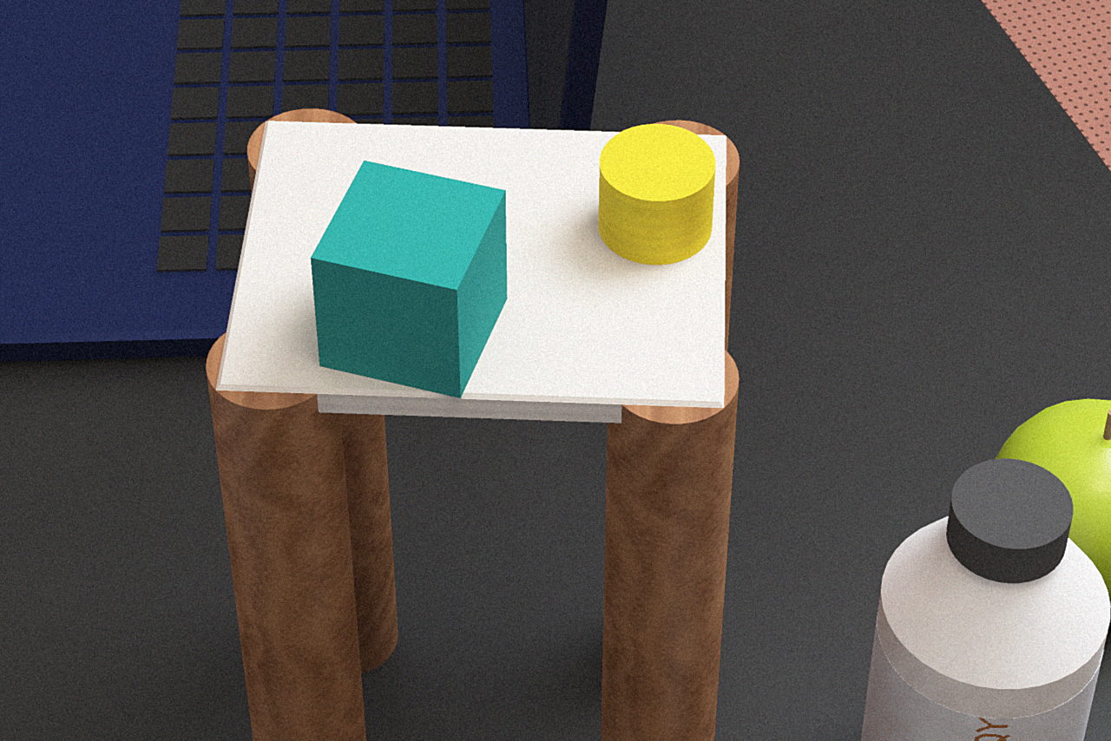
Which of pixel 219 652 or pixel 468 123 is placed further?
pixel 468 123

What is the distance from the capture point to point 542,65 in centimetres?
90.5

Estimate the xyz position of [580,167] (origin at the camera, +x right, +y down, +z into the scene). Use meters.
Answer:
(0.006, -0.049, 0.672)

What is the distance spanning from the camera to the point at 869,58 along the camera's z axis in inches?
39.35

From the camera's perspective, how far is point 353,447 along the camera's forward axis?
0.736 meters

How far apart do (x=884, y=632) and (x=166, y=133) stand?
1.163 ft

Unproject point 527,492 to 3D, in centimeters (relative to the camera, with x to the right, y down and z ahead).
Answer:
(-0.9, 3.7, 85.3)

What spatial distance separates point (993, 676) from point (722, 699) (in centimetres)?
12.1

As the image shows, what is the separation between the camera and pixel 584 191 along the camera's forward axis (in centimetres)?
66.6

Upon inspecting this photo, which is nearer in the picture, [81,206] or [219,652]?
[219,652]

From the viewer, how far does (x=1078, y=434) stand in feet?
2.600

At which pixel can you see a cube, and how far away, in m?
[410, 278], 0.596 m

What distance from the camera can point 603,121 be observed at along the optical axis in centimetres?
97.5

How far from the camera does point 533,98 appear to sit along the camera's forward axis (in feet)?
3.065

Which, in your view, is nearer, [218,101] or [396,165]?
[396,165]

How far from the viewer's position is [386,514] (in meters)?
0.768

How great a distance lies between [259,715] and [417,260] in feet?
0.518

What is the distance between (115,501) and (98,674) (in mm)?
67
